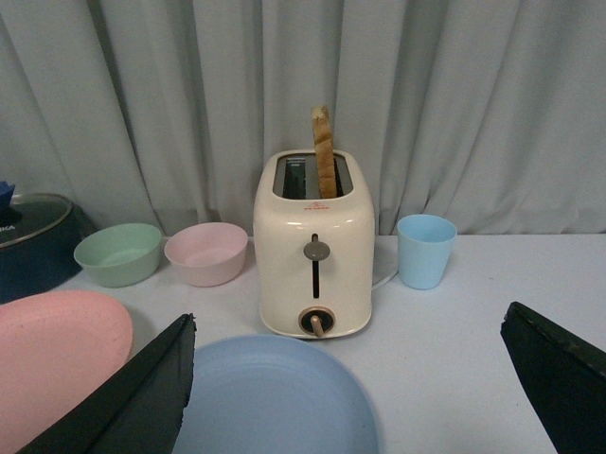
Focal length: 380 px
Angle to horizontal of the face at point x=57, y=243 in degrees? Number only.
86
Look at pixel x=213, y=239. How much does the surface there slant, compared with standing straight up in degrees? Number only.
20
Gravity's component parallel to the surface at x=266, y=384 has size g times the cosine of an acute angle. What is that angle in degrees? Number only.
87
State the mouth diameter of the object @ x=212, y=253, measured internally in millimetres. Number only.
112
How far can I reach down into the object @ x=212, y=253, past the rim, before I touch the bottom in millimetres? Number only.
44
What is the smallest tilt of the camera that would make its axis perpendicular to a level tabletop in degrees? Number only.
60
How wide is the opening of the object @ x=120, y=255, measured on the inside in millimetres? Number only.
108
